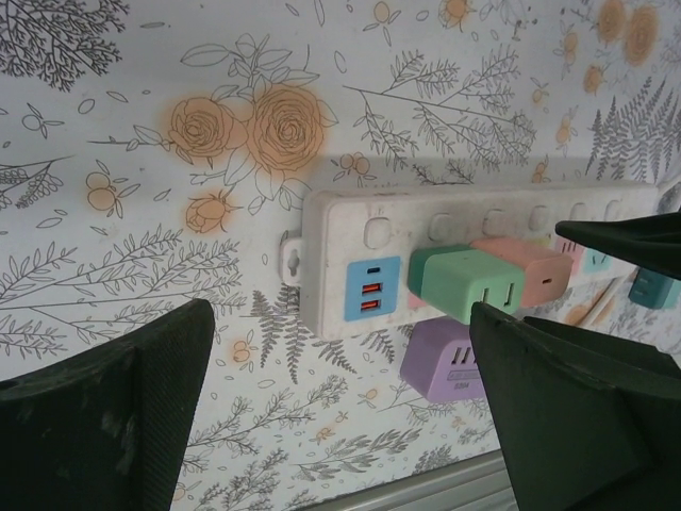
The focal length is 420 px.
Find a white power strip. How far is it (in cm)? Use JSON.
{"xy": [365, 228], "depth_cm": 21.0}
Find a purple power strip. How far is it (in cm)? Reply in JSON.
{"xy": [438, 364], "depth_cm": 27.2}
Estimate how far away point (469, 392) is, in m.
0.297
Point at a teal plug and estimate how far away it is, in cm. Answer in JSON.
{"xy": [460, 276], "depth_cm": 20.0}
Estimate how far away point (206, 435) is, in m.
0.242
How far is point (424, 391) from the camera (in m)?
0.279
